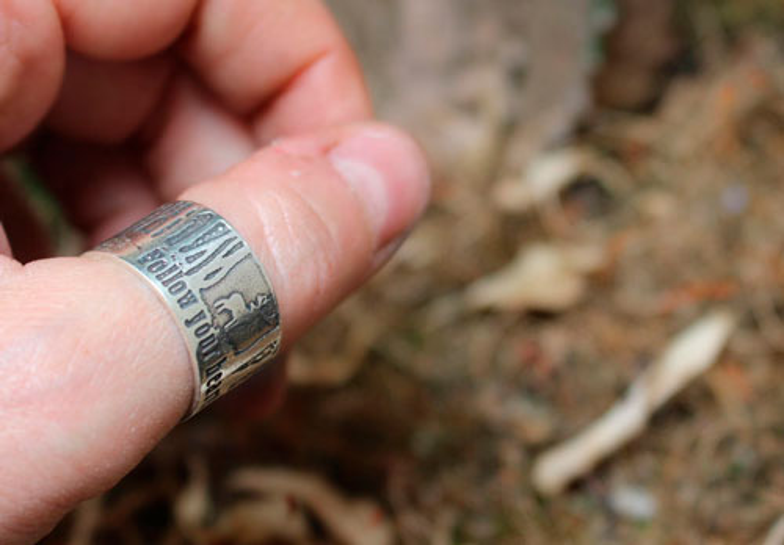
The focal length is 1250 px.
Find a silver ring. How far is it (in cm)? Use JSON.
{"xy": [206, 292], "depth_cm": 13.9}
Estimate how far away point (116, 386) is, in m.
0.132
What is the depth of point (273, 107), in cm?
18.3
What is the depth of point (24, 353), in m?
0.129
